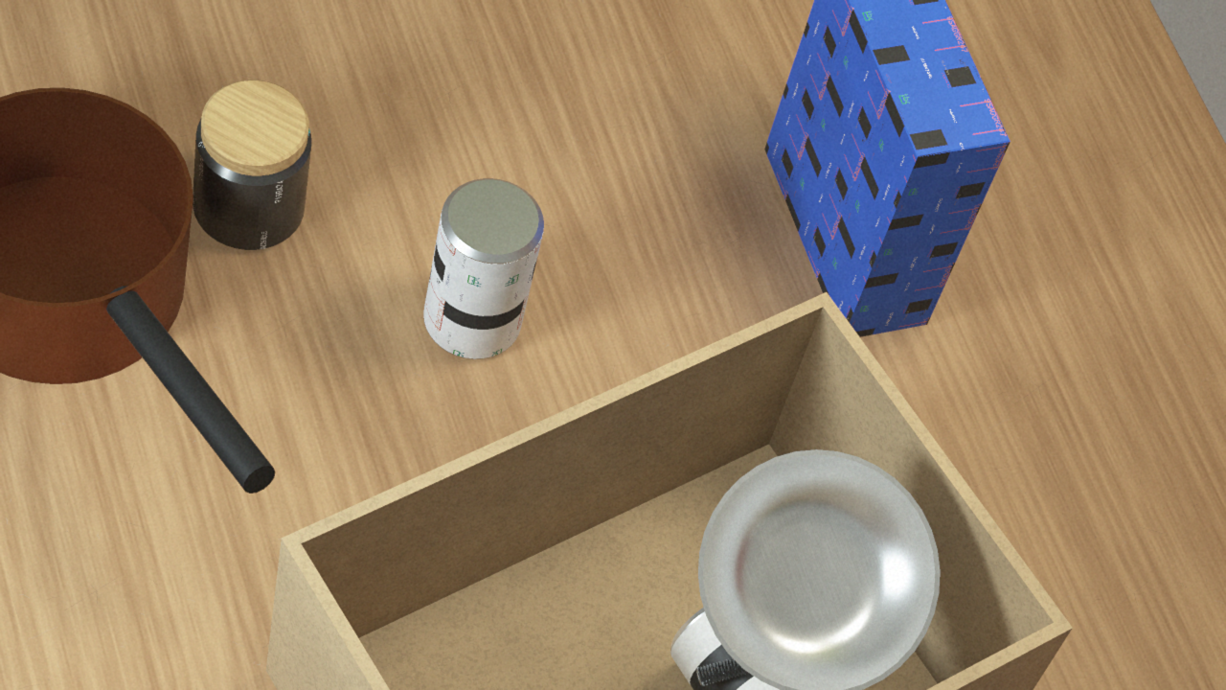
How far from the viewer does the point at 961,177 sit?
179.3 cm

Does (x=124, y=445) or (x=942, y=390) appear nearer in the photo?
(x=124, y=445)

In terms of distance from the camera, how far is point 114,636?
1.730 metres

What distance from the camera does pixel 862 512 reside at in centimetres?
168.7

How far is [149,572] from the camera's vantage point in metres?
1.757

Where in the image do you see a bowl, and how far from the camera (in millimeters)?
(819, 572), 1685 millimeters

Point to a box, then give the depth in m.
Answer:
(884, 154), 1.804 m

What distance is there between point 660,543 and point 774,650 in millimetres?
174

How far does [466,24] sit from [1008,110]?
40.0 centimetres

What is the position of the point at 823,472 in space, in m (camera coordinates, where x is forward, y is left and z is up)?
(1.676, -0.125, -0.076)

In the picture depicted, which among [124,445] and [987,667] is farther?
[124,445]

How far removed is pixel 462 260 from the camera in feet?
5.857

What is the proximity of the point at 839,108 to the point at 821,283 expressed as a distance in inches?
5.62

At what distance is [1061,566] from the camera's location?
6.109ft

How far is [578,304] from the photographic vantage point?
1.915 m

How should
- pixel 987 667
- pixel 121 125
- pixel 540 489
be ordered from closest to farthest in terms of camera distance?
1. pixel 987 667
2. pixel 540 489
3. pixel 121 125

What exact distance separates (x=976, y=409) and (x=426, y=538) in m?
0.434

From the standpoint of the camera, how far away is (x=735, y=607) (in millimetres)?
1668

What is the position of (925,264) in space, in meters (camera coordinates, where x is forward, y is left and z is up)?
(1.876, -0.208, 0.053)
